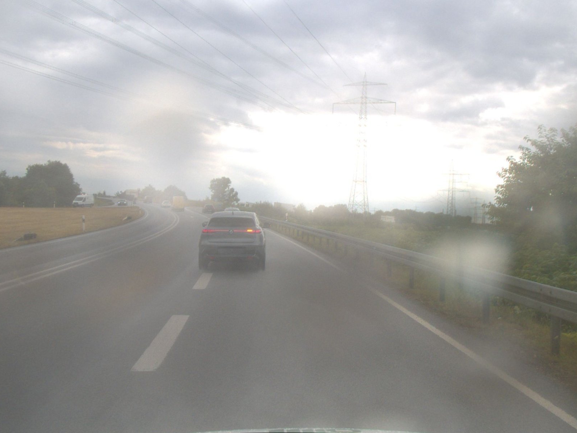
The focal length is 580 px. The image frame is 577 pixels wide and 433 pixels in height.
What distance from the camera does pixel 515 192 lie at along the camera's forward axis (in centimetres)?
1569

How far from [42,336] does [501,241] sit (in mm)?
14390

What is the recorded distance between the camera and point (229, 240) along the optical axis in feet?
46.1

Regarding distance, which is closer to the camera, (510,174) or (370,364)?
(370,364)

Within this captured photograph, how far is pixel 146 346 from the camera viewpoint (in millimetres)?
6643

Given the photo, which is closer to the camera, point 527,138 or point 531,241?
point 531,241

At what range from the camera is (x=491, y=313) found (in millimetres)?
9368

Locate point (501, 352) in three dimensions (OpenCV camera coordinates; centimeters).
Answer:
(243, 147, 666)

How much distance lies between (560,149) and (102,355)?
1366 centimetres

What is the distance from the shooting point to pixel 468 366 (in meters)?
5.96

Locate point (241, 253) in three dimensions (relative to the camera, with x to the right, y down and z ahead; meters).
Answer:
(-1.14, 0.86, 14.07)

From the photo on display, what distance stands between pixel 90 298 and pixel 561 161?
40.4 feet

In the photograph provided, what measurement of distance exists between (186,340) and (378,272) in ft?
29.5

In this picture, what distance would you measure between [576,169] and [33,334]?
1359cm

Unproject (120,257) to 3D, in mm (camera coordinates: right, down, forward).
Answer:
(-5605, 1311, 19458)

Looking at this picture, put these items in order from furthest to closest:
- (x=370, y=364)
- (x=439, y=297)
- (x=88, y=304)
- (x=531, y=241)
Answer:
(x=531, y=241) > (x=439, y=297) > (x=88, y=304) > (x=370, y=364)

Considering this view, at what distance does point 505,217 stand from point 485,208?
2.50ft

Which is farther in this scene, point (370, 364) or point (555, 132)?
point (555, 132)

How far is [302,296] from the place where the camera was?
426 inches

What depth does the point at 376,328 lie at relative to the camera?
7.91 meters

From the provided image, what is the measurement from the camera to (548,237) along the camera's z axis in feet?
54.9

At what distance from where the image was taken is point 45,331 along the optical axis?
7650 mm

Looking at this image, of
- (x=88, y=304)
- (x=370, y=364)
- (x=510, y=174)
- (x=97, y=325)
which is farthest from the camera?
(x=510, y=174)
